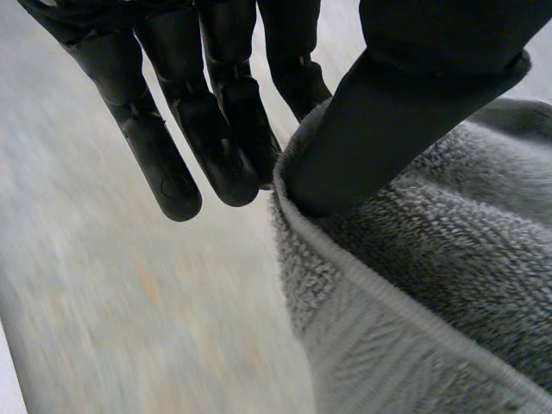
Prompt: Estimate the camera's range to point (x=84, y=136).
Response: 67.1cm

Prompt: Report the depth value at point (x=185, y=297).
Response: 56.2cm

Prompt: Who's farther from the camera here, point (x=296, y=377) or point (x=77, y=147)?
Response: point (x=77, y=147)

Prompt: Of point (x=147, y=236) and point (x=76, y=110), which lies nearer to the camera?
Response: point (x=147, y=236)

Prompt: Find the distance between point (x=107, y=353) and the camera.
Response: 52.7cm

